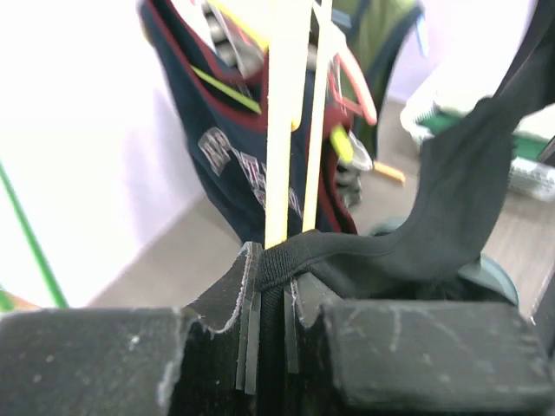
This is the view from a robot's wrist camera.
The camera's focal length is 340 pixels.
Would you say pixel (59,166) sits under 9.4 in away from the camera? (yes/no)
No

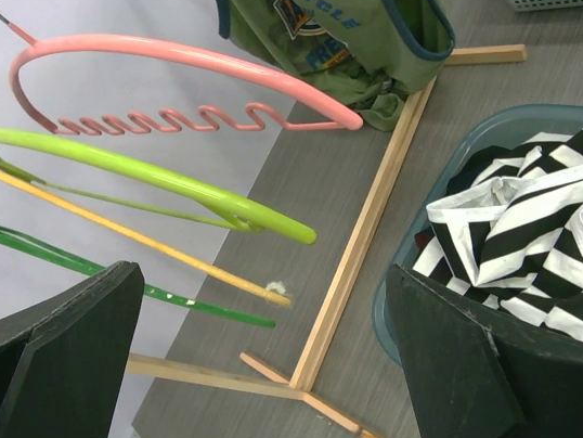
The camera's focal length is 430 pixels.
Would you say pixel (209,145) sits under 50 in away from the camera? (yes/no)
Yes

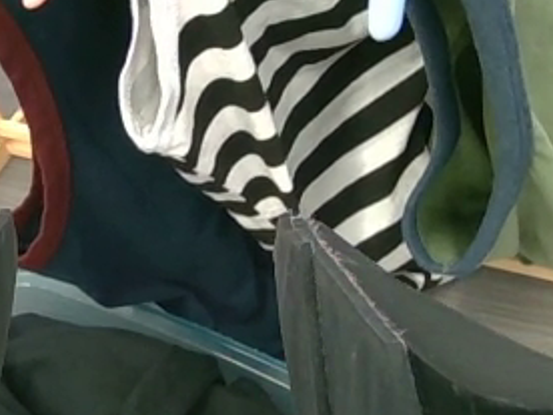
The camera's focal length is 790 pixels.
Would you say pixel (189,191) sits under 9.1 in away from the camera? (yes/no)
No

